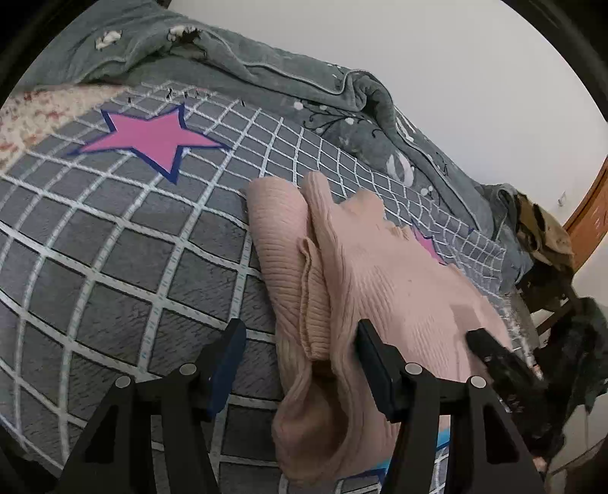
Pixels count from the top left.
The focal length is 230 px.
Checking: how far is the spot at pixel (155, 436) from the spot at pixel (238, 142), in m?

0.302

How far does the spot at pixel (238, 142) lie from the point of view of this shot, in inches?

10.3

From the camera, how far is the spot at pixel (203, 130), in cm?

23.5

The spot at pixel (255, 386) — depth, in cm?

10.5

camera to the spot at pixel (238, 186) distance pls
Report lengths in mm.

197

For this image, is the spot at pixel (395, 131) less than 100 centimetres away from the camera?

yep

